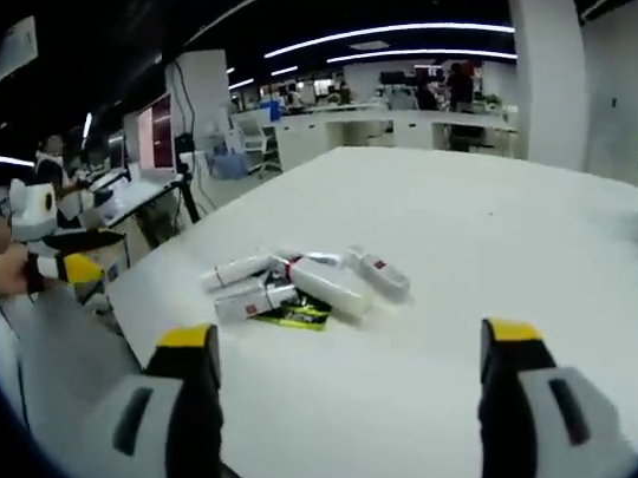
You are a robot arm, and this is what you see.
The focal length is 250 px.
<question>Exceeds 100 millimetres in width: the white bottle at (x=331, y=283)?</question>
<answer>no</answer>
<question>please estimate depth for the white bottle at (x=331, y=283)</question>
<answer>12.2 inches</answer>
